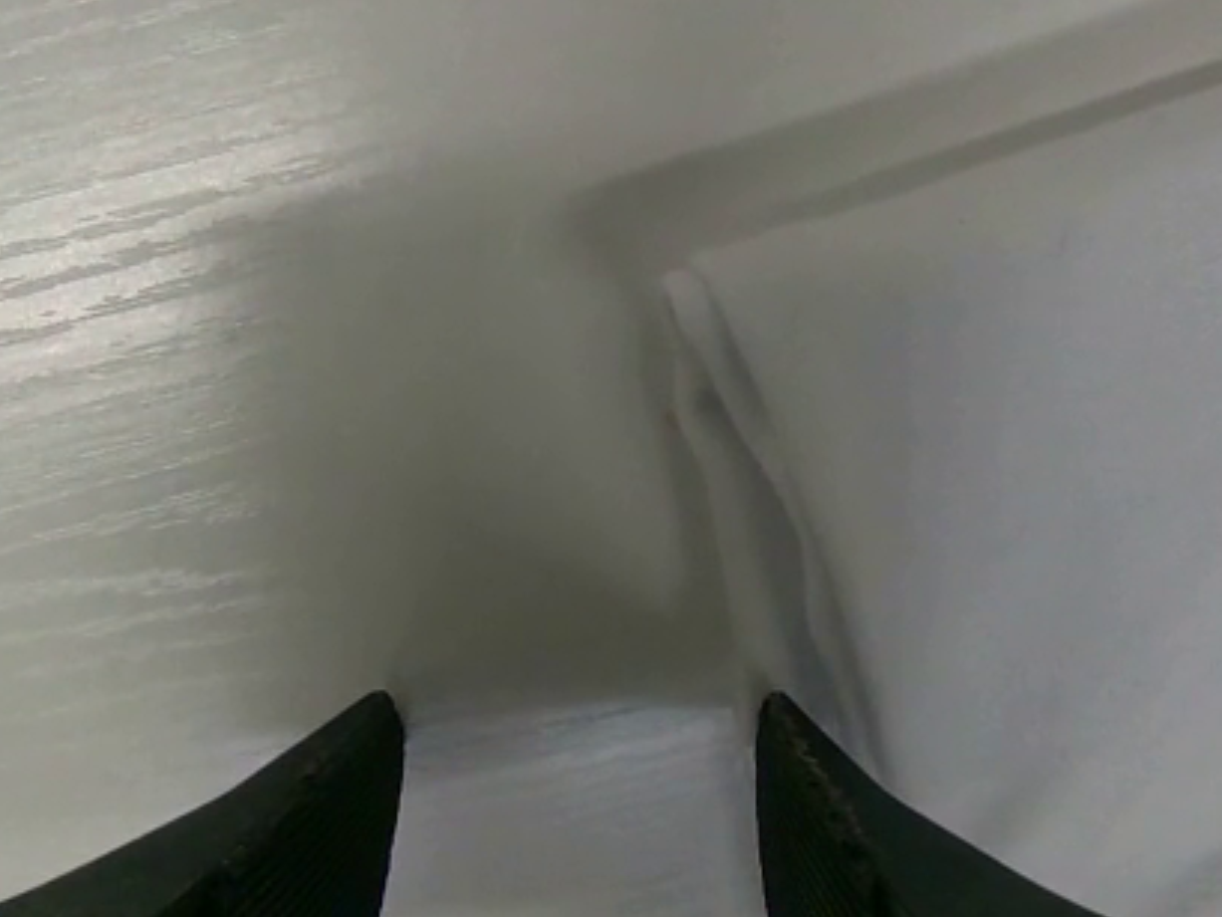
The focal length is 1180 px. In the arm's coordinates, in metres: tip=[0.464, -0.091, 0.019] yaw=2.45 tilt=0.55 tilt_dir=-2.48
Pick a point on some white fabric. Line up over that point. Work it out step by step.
White fabric: pixel (1139, 446)
Where the gripper would land: (567, 691)
Offset right in the image ≈ 0.074 m
Offset up in the image ≈ 0.031 m
Image right, in the arm's axes = (cos(yaw), sin(yaw)) = (cos(2.45), sin(2.45)) = (-0.770, 0.638)
Image up, in the arm's axes = (-sin(yaw), cos(yaw)) = (-0.638, -0.770)
Move = offset right * image right + offset up * image up = 0.074 * (-0.770, 0.638) + 0.031 * (-0.638, -0.770) = (-0.077, 0.023) m
New position = tip + move = (0.464, -0.091) + (-0.077, 0.023) = (0.387, -0.068) m
Distance to move = sqrt((-0.077)^2 + 0.023^2) = 0.080 m
Lined up to begin with (within 0.02 m)? 0.080 >= 0.02, so no
